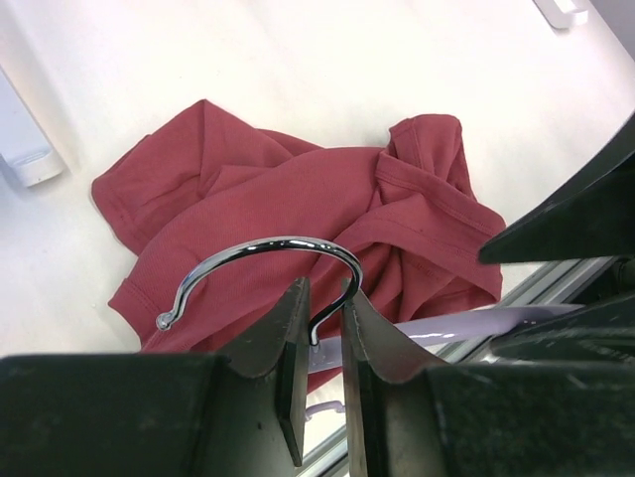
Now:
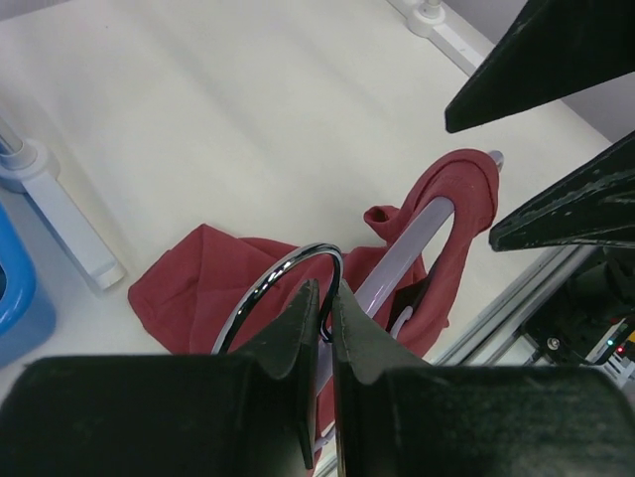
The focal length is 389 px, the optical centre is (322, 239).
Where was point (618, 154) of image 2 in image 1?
moved
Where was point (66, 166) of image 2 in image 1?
out of view
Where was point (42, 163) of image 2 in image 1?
out of view
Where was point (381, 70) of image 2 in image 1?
out of view
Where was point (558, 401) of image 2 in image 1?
on the gripper
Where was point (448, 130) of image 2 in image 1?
moved
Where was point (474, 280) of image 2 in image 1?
hidden
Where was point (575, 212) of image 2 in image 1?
moved
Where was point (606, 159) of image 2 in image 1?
moved
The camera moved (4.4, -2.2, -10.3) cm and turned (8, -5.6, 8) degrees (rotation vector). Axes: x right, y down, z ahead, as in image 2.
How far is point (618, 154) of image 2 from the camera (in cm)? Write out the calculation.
Same point in image 1: it moved, so can't triangulate
Depth by eye ≈ 10.7 cm
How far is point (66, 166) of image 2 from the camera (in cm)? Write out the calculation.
Same point in image 1: out of view, so can't triangulate
Depth by eye ≈ 45.3 cm
